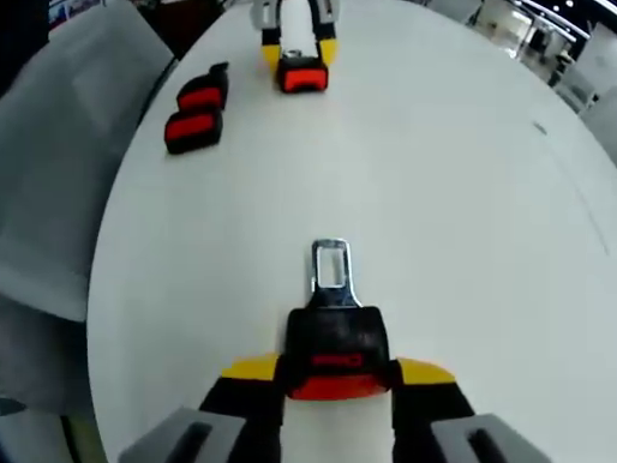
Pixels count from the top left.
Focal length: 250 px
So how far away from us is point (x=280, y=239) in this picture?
165 mm.

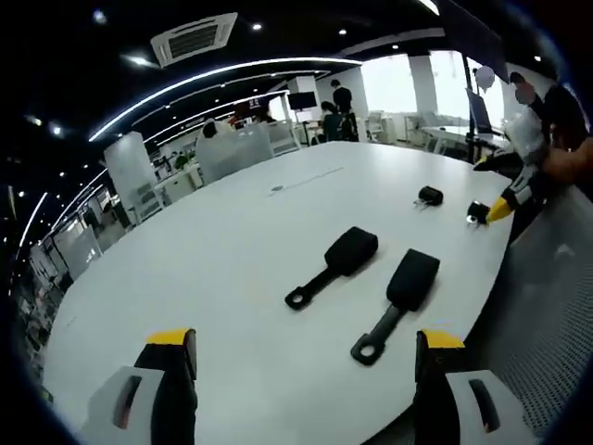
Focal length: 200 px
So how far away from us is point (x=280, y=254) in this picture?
334 mm.

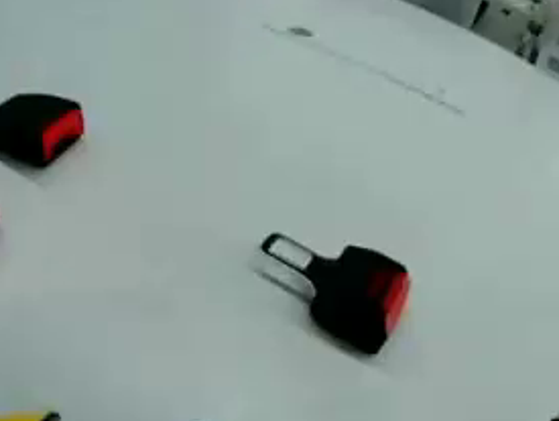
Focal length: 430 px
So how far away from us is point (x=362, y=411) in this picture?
188 mm.

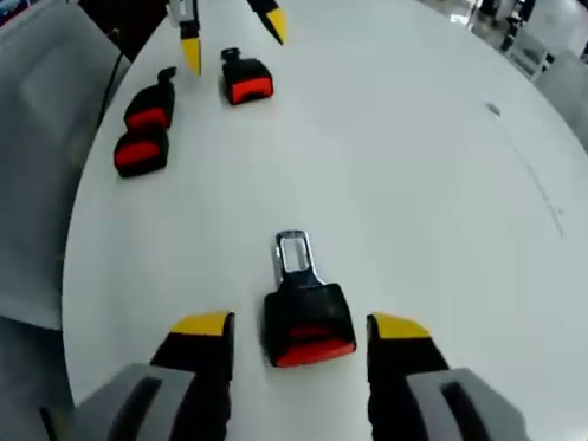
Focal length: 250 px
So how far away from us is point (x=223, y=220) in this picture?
185 mm.

